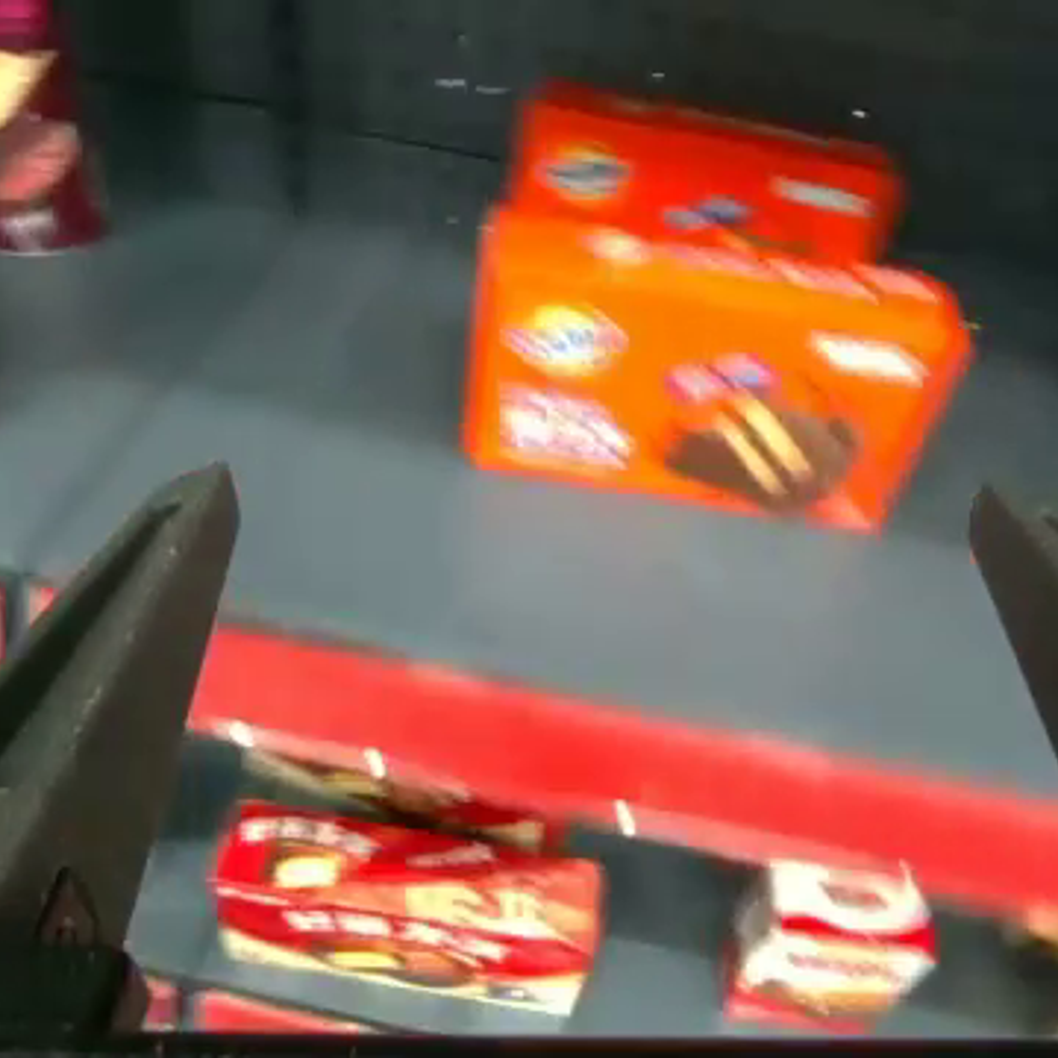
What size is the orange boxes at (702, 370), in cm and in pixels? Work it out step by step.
Real size ≈ 16.5 cm
Edge pixels: (475, 334), (939, 409)
Apparent size = √((939 - 475)² + (409 - 334)²) = 470 px
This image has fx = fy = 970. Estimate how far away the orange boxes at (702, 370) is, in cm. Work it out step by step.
Depth = focal length × real size / apparent size = 970 × 16.5 / 470 = 34.1 cm
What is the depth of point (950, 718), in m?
0.325
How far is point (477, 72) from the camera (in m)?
0.454
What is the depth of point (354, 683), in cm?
31.6
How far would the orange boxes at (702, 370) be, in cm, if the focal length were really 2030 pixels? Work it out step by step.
Depth = focal length × real size / apparent size = 2030 × 16.5 / 470 = 71.3 cm
